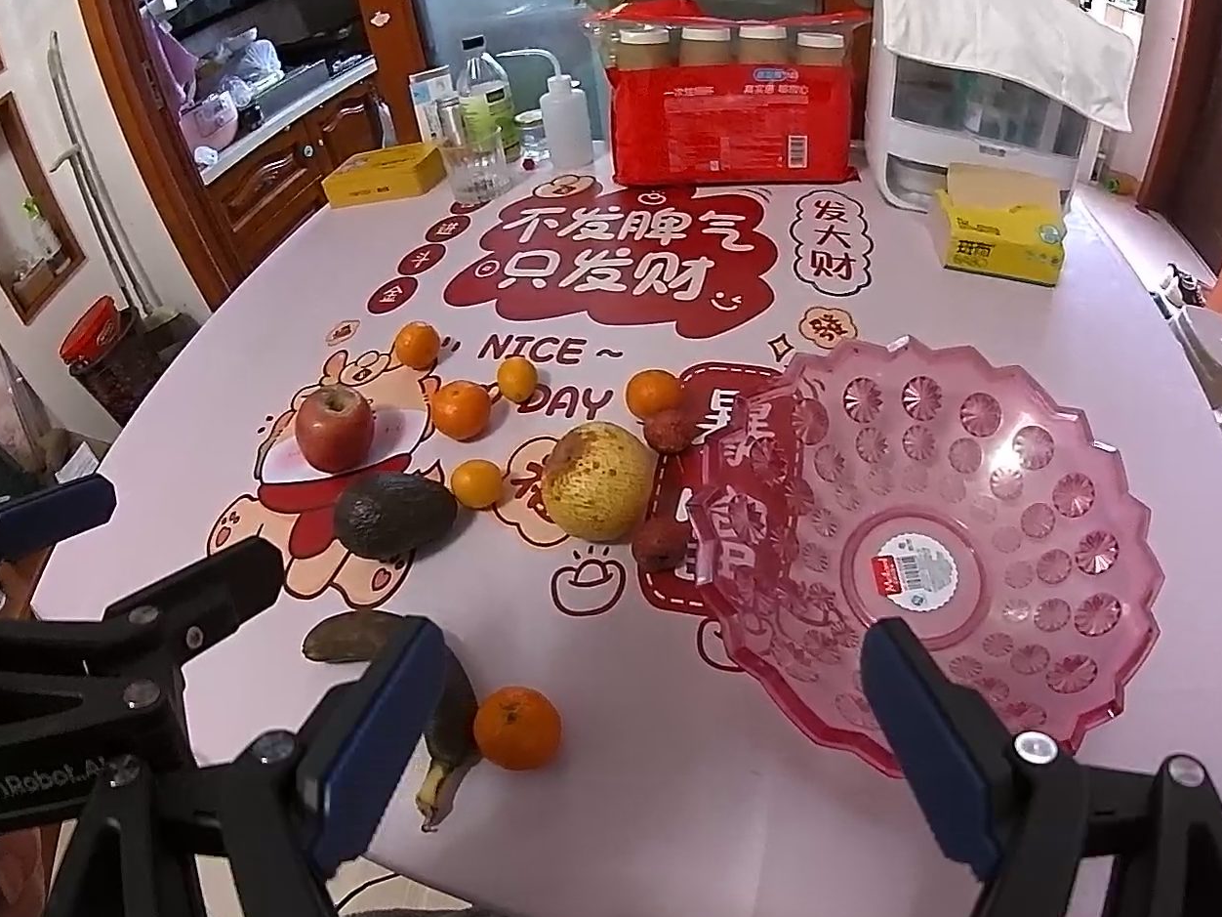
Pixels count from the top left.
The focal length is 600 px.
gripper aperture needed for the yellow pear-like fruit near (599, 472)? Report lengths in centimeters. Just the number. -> 6.4
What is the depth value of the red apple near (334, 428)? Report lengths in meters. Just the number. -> 0.386
